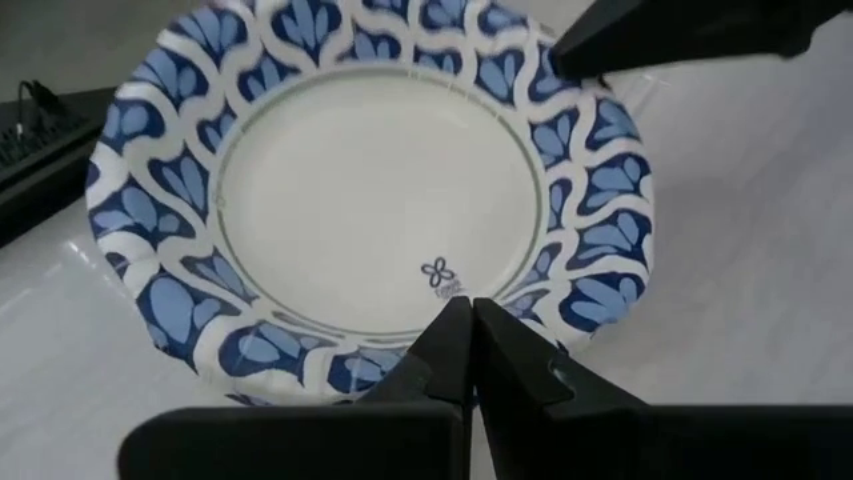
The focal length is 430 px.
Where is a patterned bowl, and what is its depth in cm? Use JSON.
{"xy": [356, 168], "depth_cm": 19.3}
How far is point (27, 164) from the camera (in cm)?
18.9
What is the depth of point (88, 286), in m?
0.177
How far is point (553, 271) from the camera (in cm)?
15.3
